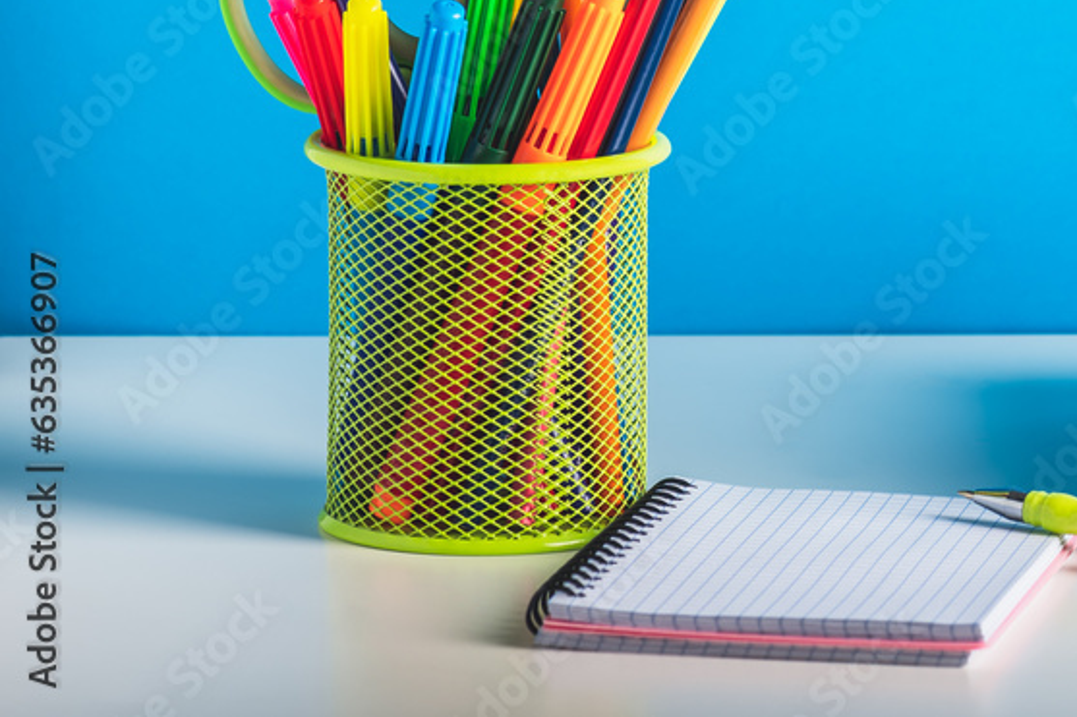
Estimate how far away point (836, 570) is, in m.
1.133
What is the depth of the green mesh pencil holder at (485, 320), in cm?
117.5
